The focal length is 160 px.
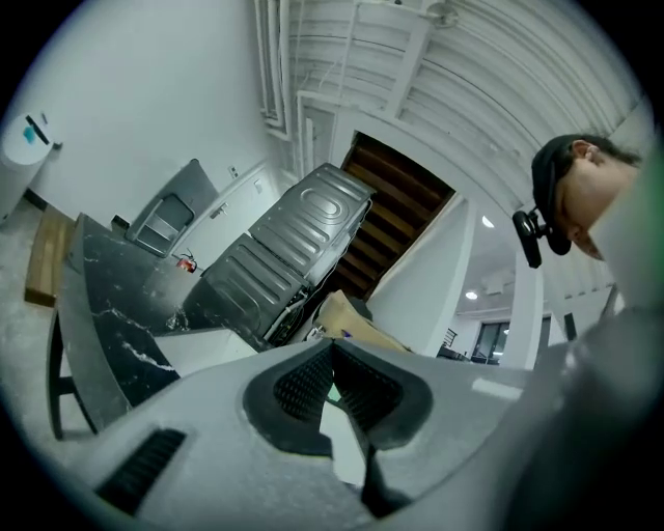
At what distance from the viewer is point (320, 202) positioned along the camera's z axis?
0.986m

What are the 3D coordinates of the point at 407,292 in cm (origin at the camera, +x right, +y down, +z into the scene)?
(74.1, 29.6, 145.6)

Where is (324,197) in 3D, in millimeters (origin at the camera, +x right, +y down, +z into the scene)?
(-56, -442, 1001)

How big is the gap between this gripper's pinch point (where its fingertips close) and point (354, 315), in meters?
0.465

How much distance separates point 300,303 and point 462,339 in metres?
6.350

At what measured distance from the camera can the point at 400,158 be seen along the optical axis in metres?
1.503

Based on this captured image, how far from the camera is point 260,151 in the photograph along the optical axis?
201.6 centimetres

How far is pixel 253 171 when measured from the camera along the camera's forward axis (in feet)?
7.076

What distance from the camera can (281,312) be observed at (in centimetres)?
76.8

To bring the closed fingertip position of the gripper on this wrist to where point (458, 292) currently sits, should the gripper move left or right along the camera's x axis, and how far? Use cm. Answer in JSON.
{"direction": "right", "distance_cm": 82.3}

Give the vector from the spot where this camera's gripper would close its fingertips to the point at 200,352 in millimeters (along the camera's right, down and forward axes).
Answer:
(-282, 131, 132)

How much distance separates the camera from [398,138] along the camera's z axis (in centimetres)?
115.5

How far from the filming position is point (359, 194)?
1.047 metres

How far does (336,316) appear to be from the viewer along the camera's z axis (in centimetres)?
56.0

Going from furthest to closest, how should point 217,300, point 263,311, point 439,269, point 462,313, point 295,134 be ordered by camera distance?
point 462,313
point 295,134
point 439,269
point 263,311
point 217,300

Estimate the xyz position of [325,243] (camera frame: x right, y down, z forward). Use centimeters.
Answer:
(-4.3, -11.8, 90.7)

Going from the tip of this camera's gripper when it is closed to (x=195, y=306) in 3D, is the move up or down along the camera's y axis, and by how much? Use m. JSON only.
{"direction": "down", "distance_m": 0.057}

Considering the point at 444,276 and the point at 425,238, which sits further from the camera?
the point at 425,238

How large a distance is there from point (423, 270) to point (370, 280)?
3.350 feet

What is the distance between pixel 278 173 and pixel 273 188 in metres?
0.313

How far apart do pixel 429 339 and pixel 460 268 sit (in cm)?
56.1

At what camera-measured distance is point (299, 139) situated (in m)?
1.732

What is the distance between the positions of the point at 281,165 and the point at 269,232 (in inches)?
96.49

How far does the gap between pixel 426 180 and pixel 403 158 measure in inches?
14.97

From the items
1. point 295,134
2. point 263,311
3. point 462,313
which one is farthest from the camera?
point 462,313

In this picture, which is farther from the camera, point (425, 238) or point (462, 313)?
point (462, 313)

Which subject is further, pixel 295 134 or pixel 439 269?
pixel 295 134
